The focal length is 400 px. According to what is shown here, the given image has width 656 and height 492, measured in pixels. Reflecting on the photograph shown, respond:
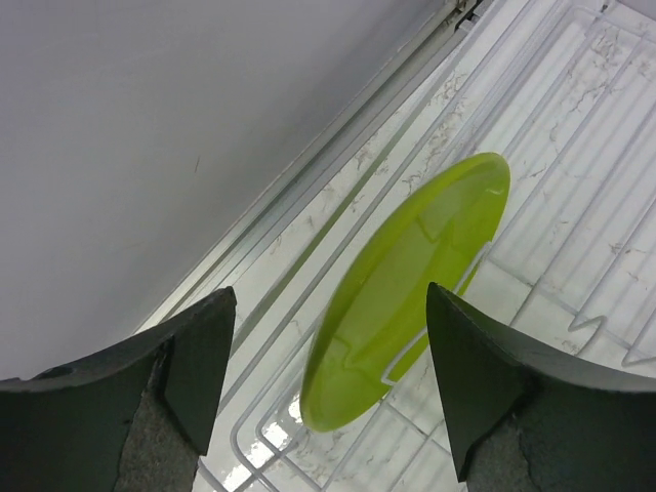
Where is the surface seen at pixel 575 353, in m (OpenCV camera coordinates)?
(0.150, 0.066, 0.246)

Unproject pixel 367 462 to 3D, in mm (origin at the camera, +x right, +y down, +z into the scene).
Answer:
(21, 134, 248)

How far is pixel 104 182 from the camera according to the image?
0.211 meters

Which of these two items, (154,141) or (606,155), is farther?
(606,155)

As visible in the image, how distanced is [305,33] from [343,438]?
25.7 cm

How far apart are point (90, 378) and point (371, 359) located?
119mm

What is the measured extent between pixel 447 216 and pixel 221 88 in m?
0.154

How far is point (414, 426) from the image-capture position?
0.248m

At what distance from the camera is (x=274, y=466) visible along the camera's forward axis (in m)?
0.255

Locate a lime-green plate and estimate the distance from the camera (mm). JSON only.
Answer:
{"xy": [410, 277], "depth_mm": 157}

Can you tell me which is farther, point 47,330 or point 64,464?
point 47,330

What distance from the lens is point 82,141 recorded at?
0.185 m

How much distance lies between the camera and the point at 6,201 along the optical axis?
0.578ft

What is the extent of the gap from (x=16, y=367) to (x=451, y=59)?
37.1 centimetres

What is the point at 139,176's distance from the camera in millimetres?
227

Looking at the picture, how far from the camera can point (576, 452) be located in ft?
0.195

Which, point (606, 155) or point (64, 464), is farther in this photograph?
point (606, 155)

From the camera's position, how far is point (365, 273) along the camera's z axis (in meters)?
0.129
